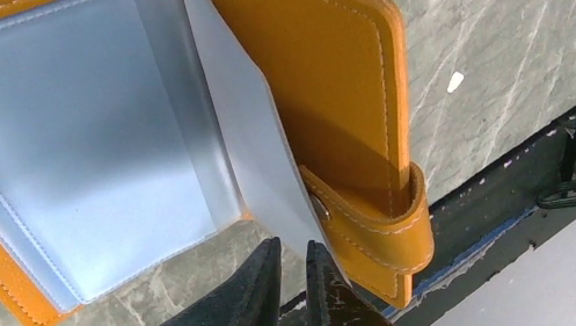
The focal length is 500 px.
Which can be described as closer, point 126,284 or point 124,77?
point 124,77

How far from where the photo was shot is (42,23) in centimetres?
12.3

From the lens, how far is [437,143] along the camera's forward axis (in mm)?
245

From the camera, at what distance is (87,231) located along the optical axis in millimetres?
154

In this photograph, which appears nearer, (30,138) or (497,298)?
(30,138)

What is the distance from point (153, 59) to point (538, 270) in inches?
15.50

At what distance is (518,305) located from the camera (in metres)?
0.437

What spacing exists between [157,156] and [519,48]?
0.598ft

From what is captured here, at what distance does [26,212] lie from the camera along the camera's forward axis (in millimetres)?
141

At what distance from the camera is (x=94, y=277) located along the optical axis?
0.538ft

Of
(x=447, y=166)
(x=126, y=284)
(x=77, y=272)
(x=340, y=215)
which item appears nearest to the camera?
(x=340, y=215)

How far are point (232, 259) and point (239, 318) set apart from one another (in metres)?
0.129

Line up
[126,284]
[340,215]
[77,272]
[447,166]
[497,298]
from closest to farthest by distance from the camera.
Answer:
[340,215]
[77,272]
[126,284]
[447,166]
[497,298]

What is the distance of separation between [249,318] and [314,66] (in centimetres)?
5.4

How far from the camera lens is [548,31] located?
0.802 ft

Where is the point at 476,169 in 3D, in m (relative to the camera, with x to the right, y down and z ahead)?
(0.107, 0.004, 0.278)

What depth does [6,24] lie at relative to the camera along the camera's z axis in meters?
0.120

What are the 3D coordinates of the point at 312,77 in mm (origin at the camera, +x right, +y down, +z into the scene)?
(5, -19, 111)

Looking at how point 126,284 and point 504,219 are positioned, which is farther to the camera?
point 504,219

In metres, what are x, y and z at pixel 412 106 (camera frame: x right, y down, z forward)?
(0.055, -0.025, 0.221)

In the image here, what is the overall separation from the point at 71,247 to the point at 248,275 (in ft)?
0.235

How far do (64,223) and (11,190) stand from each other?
0.018 metres

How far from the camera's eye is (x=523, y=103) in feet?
0.875
